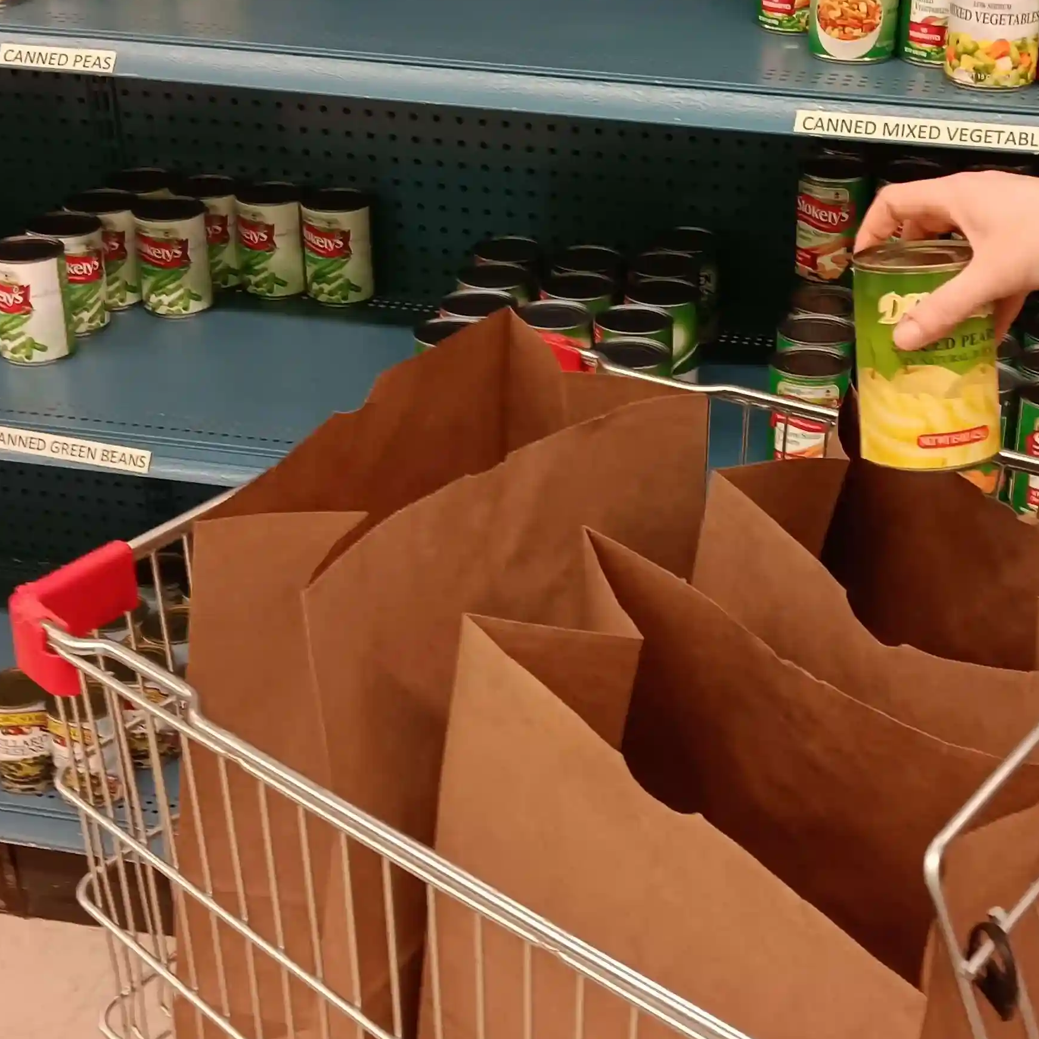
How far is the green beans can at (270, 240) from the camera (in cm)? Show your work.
Edge pixels: (266, 182), (273, 299)
True span ≈ 15.9 cm
Span in pixels = √((273 - 266)² + (299 - 182)²) = 117 px
Focal length ≈ 1720 px
Depth = focal length · true span / span in pixels = 1720 · 15.9 / 117 = 233.7 cm
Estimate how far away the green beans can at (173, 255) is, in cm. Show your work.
Edge pixels: (168, 193), (179, 316)
True span ≈ 16.3 cm
Span in pixels = √((179 - 168)² + (316 - 193)²) = 123 px
Depth = focal length · true span / span in pixels = 1720 · 16.3 / 123 = 227.9 cm
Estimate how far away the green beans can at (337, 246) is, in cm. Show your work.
Edge pixels: (334, 187), (340, 306)
True span ≈ 16.0 cm
Span in pixels = √((340 - 334)² + (306 - 187)²) = 119 px
Depth = focal length · true span / span in pixels = 1720 · 16.0 / 119 = 231.3 cm
